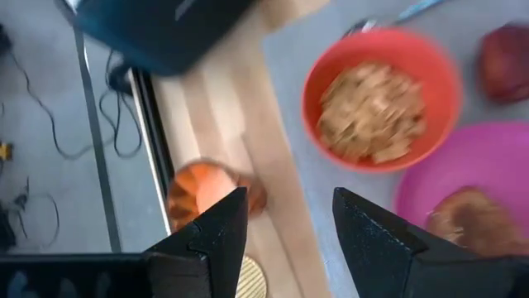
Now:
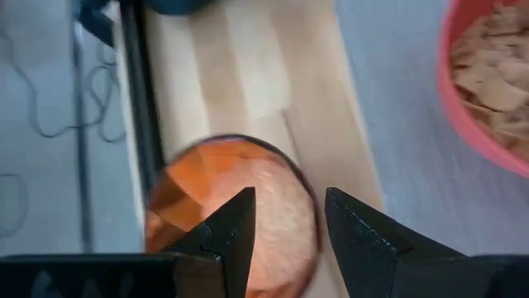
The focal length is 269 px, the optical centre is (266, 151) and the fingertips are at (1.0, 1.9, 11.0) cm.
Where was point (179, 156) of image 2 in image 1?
[181, 170]
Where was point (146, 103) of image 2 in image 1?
[158, 137]
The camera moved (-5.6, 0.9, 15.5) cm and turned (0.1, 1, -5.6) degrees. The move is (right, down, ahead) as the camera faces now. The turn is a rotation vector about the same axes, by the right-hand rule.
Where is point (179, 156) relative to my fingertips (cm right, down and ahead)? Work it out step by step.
Match in image 1: (181, 170)
Lens distortion: small
Corrected for the turn = (181, 170) rotated by (-0.1, -1, 5.6) degrees = (174, 162)
Disparity in y = 162 - 156 = 6 px, too small to triangulate
Depth ~ 13.7 cm
Right of the camera = (x - centre x) * depth / focal length = (179 - 266) * 13.7 / 269 = -4.4 cm
Down from the camera = (y - centre y) * depth / focal length = (156 - 151) * 13.7 / 269 = 0.3 cm
Offset = (right, down, depth) - fingertips = (-4.4, 0.3, 13.7) - (1.0, 1.9, 11.0) = (-5.4, -1.6, 2.7) cm
If I closed now, would that point be between the fingertips? no
